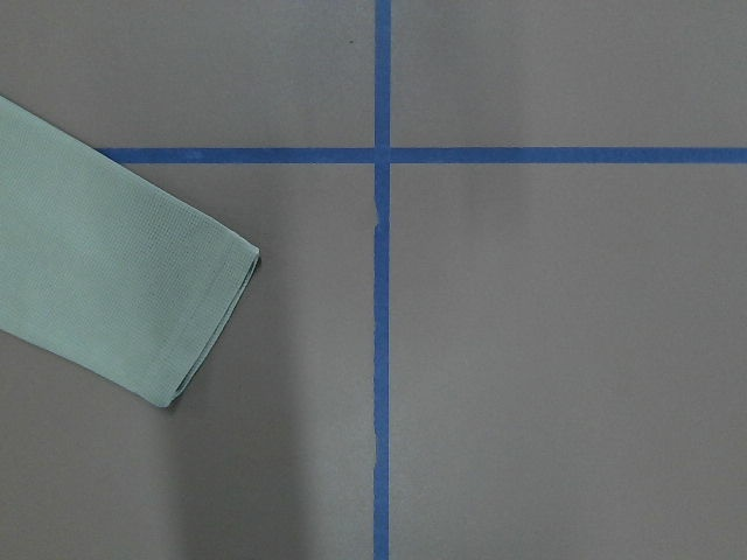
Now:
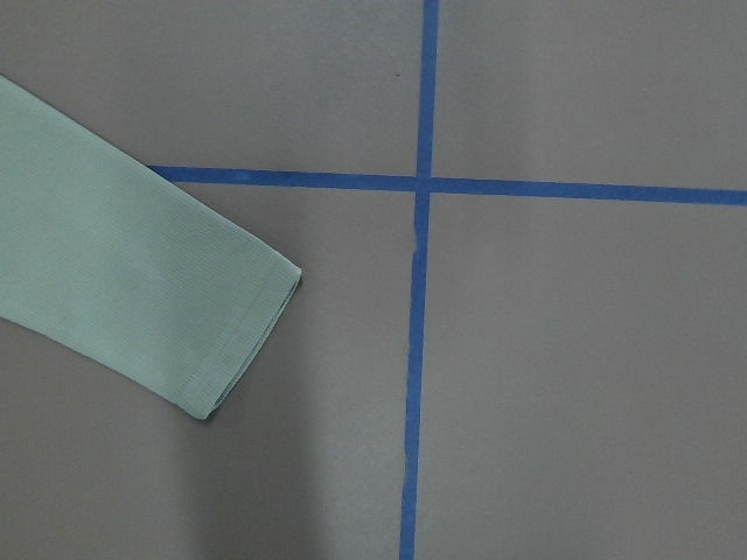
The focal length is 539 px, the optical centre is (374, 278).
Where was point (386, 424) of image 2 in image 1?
[355, 404]
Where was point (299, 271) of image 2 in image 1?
[256, 250]
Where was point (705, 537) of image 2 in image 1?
[685, 506]
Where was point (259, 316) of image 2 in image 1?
[218, 299]
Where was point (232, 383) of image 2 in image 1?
[194, 369]
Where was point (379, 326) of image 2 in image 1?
[343, 304]
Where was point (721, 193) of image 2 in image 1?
[692, 152]
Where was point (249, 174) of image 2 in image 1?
[200, 152]
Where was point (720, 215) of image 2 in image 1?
[691, 175]
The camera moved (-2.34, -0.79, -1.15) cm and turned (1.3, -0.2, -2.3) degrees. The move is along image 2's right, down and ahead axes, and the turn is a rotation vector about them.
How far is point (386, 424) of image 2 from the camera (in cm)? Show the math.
Same point in image 1: (355, 404)
Lens distortion: small
Corrected for the turn = (355, 404) rotated by (-1.3, 0.2, 2.3) degrees = (351, 416)
Parallax in x = 351 - 386 = -35 px
Pixels from centre = 351 - 374 = -23 px
Depth = (focal length * move right - pixels from centre * move ahead) / parallax = (539 * (-2.34) - (-23) * (-1.15)) / (-35) = (-1261.26 - 26.45) / (-35) = -1287.71 / (-35) = 36.8 cm
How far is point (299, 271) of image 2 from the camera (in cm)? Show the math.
Same point in image 1: (256, 250)
Lens distortion: small
Corrected for the turn = (256, 250) rotated by (-1.3, 0.2, 2.3) degrees = (259, 258)
Parallax in x = 259 - 299 = -40 px
Pixels from centre = 259 - 374 = -115 px
Depth = (focal length * move right - pixels from centre * move ahead) / parallax = (539 * (-2.34) - (-115) * (-1.15)) / (-40) = (-1261.26 - 132.25) / (-40) = -1393.51 / (-40) = 34.8 cm
